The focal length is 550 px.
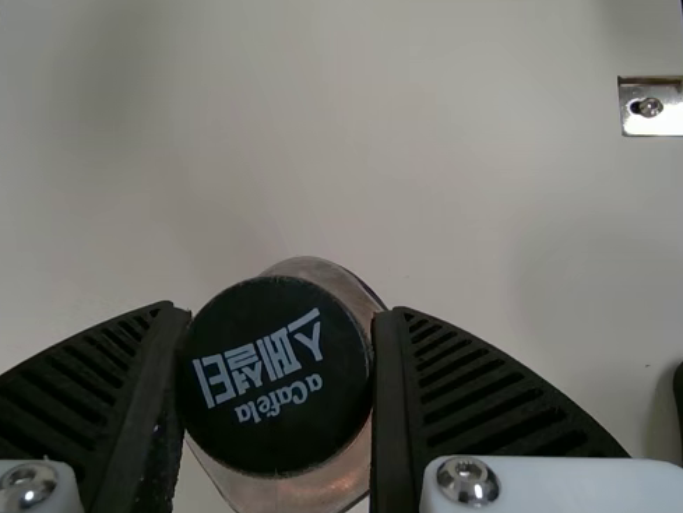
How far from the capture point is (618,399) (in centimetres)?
27.3

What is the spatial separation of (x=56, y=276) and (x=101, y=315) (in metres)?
0.04

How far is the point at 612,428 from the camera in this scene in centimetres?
26.9

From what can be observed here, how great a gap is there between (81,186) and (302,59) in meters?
0.16

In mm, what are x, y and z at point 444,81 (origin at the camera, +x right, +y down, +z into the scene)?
(62, -105, 332)

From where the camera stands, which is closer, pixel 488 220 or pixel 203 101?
pixel 488 220

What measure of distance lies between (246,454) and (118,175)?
0.27 m

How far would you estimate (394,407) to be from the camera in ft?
0.30

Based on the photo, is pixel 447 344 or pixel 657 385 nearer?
pixel 447 344

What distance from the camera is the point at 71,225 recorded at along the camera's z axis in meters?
0.32

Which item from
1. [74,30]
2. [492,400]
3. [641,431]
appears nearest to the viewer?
[492,400]

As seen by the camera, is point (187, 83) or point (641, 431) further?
point (187, 83)

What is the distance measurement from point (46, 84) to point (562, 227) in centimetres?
33.6

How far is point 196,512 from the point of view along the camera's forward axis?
271 mm

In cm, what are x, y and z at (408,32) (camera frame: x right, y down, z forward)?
(4.2, -13.9, 34.4)

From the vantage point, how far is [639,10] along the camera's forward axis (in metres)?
0.34

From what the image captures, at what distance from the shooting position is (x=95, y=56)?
359mm

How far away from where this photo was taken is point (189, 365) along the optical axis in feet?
0.35

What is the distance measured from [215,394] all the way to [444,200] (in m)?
0.23

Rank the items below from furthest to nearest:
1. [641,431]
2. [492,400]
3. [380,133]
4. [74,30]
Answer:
[74,30], [380,133], [641,431], [492,400]

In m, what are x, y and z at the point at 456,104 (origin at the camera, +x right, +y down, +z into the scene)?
(0.068, -0.090, 0.327)

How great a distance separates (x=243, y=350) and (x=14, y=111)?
0.33 metres

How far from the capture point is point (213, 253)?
1.022ft
